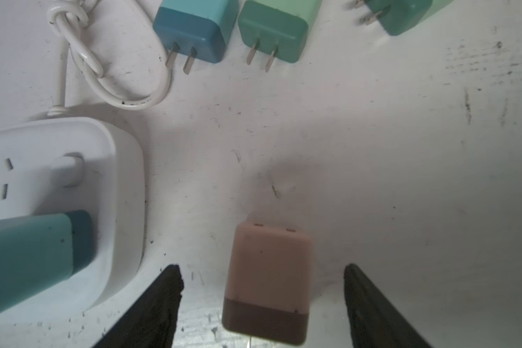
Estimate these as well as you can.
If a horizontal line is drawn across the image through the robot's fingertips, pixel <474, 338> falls below it.
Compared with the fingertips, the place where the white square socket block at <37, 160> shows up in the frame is higher.
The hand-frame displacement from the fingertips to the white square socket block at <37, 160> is 12.3 centimetres left, 2.0 centimetres up and 5.1 centimetres forward.
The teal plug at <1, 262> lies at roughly 7.6 centimetres from the camera.
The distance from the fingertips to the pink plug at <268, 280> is 1.4 centimetres.
